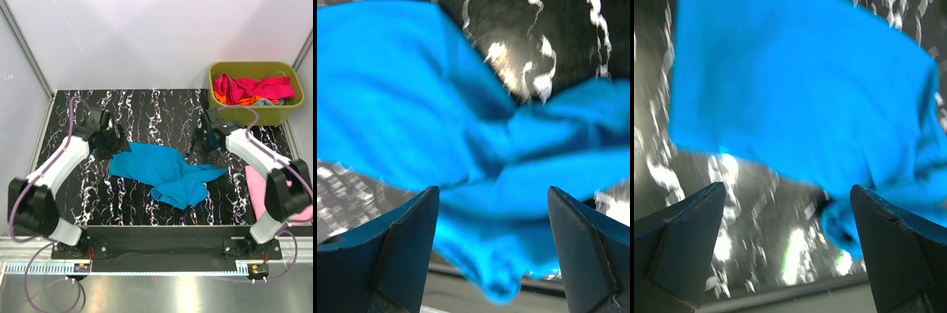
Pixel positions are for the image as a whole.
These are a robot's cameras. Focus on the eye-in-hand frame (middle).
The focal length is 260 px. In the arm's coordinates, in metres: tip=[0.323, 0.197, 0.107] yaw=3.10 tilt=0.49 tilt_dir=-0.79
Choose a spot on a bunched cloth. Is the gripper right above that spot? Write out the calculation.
Bunched cloth: at (415, 111)
Where the gripper would land: (527, 137)
Error right in the picture ≈ -0.121 m
Error up in the picture ≈ 0.002 m
Picture right, in the arm's axes = (cos(yaw), sin(yaw)) = (cos(3.10), sin(3.10)) = (-0.999, 0.042)
Picture up, in the arm's axes = (-sin(yaw), cos(yaw)) = (-0.042, -0.999)
Move = error right * picture right + error up * picture up = -0.121 * (-0.999, 0.042) + 0.002 * (-0.042, -0.999) = (0.121, -0.007) m
Target = tip + move = (0.323, 0.197) + (0.121, -0.007) = (0.444, 0.190) m
Distance to move = sqrt(0.121^2 + (-0.007)^2) = 0.121 m
Lined up (within 0.02 m)? 0.121 >= 0.02, so no
